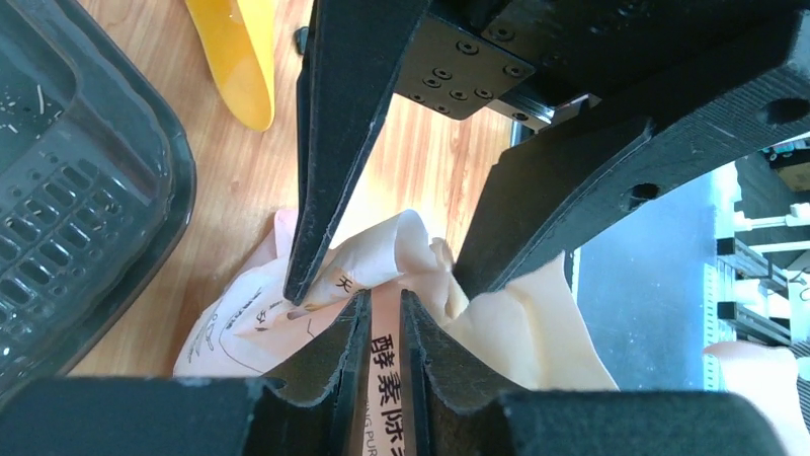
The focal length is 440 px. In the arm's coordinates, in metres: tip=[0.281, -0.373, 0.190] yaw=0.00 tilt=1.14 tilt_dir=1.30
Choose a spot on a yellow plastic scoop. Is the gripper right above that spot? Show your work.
Yellow plastic scoop: pixel (233, 22)
Going straight down, the gripper lands at: (250, 311)
Gap right in the picture: about -0.034 m
Gap up in the picture: about 0.184 m
Picture right, in the arm's axes = (cos(yaw), sin(yaw)) = (cos(0.00), sin(0.00)) = (1.000, 0.000)
Picture up, in the arm's axes = (-sin(yaw), cos(yaw)) = (0.000, 1.000)
Move = gap right * picture right + gap up * picture up = -0.034 * (1.000, 0.000) + 0.184 * (0.000, 1.000) = (-0.034, 0.184) m
New position = tip + move = (0.281, -0.373) + (-0.034, 0.184) = (0.247, -0.189) m
Distance to move = sqrt((-0.034)^2 + 0.184^2) = 0.187 m
Lined up (within 0.02 m)? 0.187 >= 0.02, so no
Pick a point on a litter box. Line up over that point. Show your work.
Litter box: pixel (75, 167)
Going straight down, the gripper lands at: (250, 311)
Gap right in the picture: about -0.101 m
Gap up in the picture: about 0.058 m
Picture right, in the arm's axes = (cos(yaw), sin(yaw)) = (cos(0.00), sin(0.00)) = (1.000, 0.000)
Picture up, in the arm's axes = (-sin(yaw), cos(yaw)) = (0.000, 1.000)
Move = gap right * picture right + gap up * picture up = -0.101 * (1.000, 0.000) + 0.058 * (0.000, 1.000) = (-0.101, 0.058) m
New position = tip + move = (0.281, -0.373) + (-0.101, 0.058) = (0.180, -0.315) m
Distance to move = sqrt((-0.101)^2 + 0.058^2) = 0.116 m
Already lined up (within 0.02 m)? 0.116 >= 0.02, so no
